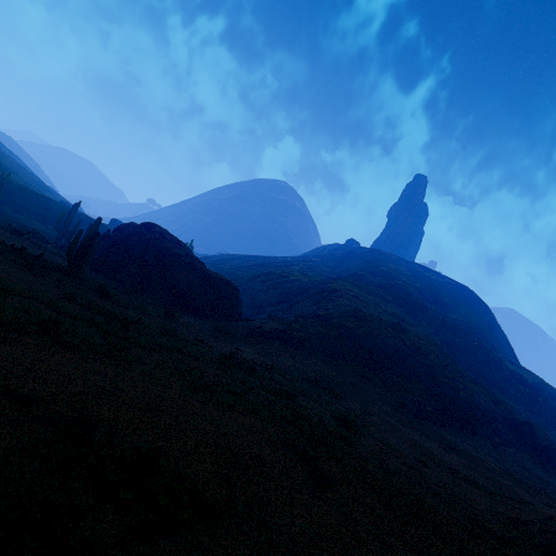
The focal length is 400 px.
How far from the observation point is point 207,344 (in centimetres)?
1710

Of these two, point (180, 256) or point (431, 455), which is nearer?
point (431, 455)

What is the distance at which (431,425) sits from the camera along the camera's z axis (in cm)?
2470

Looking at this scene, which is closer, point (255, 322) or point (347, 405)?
point (347, 405)

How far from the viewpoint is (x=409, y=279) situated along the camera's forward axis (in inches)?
2691

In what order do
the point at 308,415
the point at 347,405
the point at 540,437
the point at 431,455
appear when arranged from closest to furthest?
the point at 308,415
the point at 431,455
the point at 347,405
the point at 540,437

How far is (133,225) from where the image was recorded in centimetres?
3007

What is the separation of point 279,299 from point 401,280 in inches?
1025

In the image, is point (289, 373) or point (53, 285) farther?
point (289, 373)

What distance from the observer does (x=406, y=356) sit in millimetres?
31725

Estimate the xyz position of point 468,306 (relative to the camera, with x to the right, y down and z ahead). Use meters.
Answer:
(33.73, 5.03, 66.91)

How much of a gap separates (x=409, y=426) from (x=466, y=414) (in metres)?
11.4

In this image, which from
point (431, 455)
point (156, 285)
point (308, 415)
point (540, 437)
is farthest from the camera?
point (540, 437)

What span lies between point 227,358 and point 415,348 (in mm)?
25189

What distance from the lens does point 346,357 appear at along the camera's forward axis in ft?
91.8

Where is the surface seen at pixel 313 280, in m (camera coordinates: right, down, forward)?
(5.25, 0.40, 56.75)

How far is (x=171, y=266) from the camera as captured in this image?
27874mm

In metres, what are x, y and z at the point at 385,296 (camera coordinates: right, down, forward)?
(15.81, 2.74, 56.67)

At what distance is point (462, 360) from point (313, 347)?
1231 inches

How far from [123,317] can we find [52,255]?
14204 mm

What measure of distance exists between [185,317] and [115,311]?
9.76m

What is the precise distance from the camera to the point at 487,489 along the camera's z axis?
12099 millimetres

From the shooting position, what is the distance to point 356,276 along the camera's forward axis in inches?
2492
